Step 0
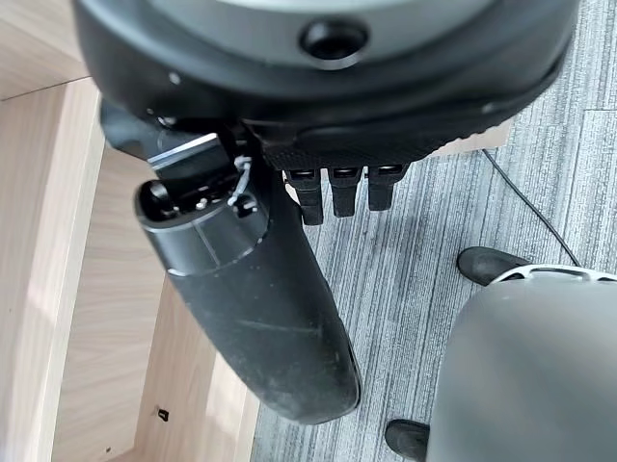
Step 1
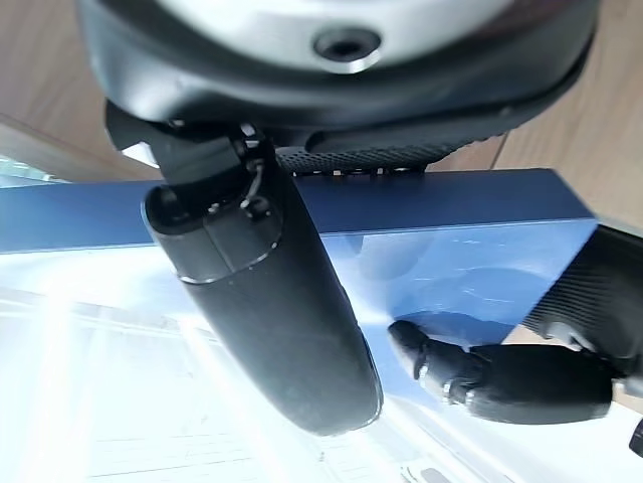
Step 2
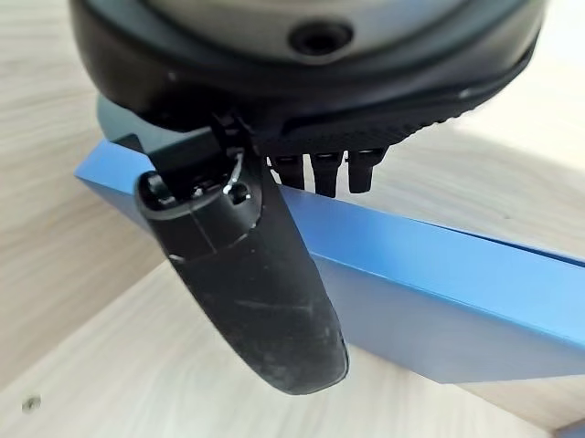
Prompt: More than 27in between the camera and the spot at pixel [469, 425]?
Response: No

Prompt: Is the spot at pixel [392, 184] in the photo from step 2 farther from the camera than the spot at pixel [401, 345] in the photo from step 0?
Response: No

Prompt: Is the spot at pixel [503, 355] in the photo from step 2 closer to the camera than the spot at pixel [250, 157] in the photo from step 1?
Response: No

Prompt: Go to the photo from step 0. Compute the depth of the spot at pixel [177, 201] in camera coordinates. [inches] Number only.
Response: 2.8

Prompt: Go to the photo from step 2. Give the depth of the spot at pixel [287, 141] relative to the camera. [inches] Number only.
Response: 2.7

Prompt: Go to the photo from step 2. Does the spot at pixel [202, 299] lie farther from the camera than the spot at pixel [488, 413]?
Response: No

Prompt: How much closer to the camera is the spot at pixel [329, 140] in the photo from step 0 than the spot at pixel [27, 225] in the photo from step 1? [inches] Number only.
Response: 2.4

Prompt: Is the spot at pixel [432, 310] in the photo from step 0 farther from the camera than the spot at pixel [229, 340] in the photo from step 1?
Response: Yes

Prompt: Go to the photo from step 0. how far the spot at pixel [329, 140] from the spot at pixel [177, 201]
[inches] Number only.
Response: 1.5

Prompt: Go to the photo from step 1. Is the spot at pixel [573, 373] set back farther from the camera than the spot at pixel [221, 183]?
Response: Yes

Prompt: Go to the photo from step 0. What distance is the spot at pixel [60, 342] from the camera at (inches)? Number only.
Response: 13.5

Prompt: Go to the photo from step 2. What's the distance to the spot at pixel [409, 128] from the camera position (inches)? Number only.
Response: 2.6

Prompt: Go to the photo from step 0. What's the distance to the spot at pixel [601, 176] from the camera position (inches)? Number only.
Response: 18.7

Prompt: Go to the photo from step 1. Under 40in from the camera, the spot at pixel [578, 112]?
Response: Yes

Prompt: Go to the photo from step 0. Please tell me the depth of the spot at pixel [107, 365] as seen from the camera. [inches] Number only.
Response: 25.5

